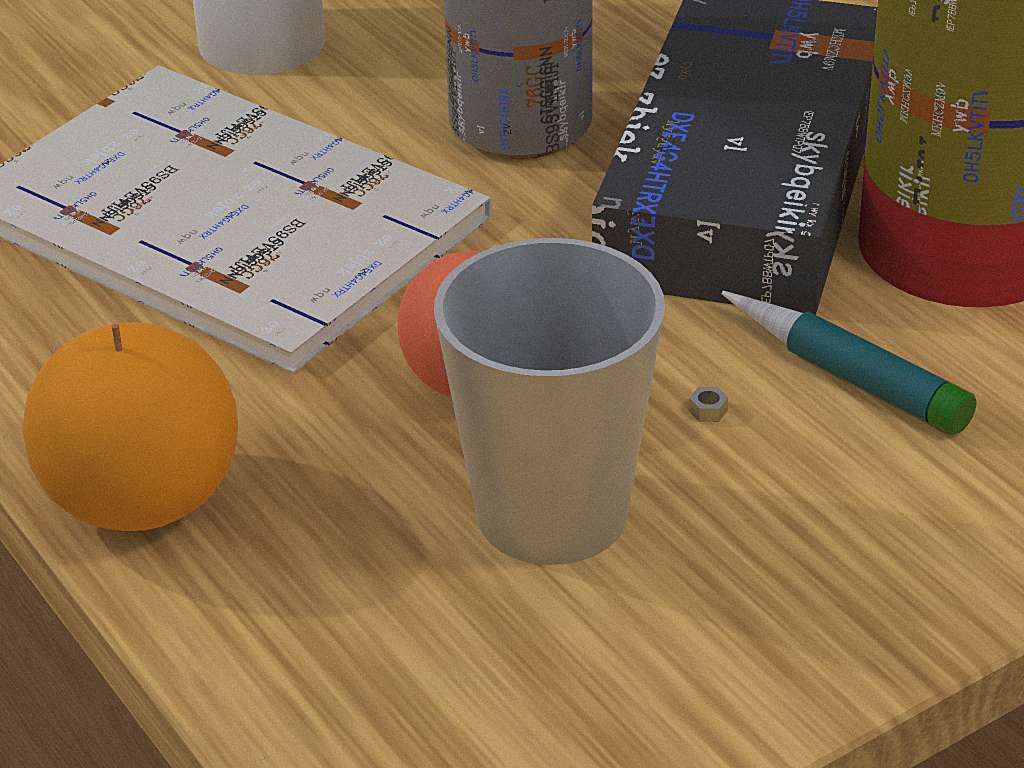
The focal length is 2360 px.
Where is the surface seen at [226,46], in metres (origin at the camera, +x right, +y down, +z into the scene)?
(-0.132, -0.156, 1.088)

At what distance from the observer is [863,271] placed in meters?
0.964

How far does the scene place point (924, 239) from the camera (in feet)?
3.055

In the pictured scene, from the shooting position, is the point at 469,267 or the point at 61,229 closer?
the point at 469,267

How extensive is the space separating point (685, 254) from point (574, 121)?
11.7 centimetres

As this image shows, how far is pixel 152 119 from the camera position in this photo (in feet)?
3.432

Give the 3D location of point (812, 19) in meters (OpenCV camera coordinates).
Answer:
(0.133, -0.161, 1.044)

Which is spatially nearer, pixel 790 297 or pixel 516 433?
pixel 516 433

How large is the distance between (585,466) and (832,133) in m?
0.243

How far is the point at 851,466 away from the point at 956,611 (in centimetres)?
8.2

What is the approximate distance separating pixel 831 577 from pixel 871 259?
18.6cm

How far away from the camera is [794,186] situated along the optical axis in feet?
3.090

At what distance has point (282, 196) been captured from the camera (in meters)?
0.996

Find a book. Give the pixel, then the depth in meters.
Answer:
[230, 215], 0.986 meters

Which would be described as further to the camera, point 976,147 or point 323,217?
point 323,217

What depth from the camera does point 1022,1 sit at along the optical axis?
0.856 metres

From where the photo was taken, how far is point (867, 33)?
1034 mm

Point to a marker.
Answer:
[865,364]

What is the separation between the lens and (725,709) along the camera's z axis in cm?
77.5
